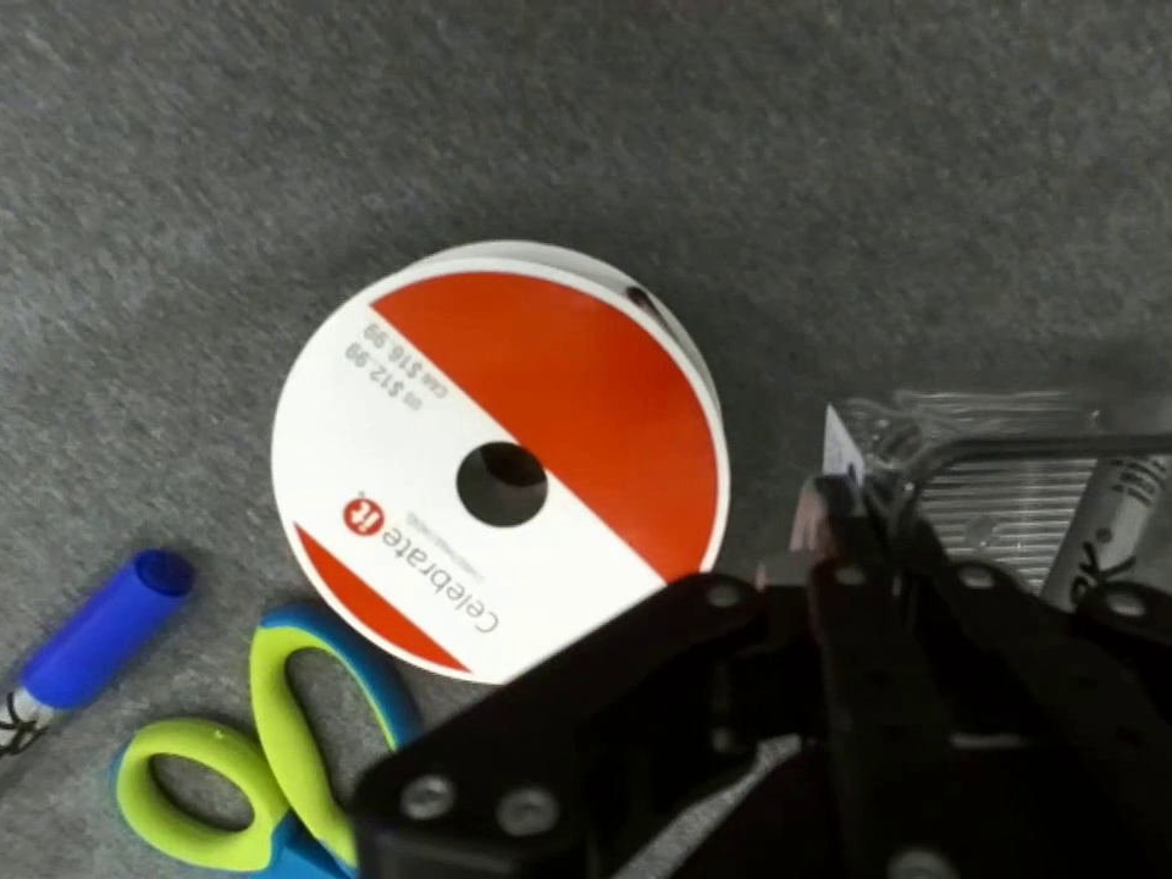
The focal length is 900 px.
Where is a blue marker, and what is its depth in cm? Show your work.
Position in the image: (75, 667)
Edges: (22, 669), (65, 712)
Apparent span = sqrt((65 - 22)^2 + (712 - 669)^2) = 61 px
Physical span: about 1.5 cm
Depth = focal length * physical span / apparent span = 900 * 1.5 / 61 = 22.1 cm
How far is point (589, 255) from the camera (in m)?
0.21
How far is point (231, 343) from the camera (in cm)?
21.4
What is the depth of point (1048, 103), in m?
0.20
